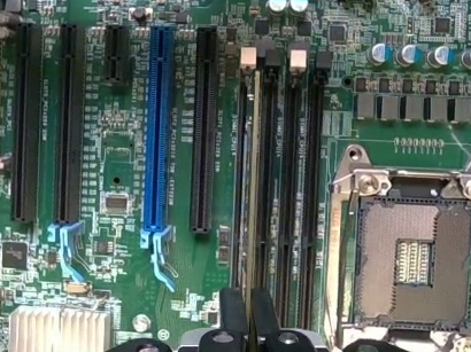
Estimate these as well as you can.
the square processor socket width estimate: 5.0 centimeters.
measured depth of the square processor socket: 20.2 centimeters.
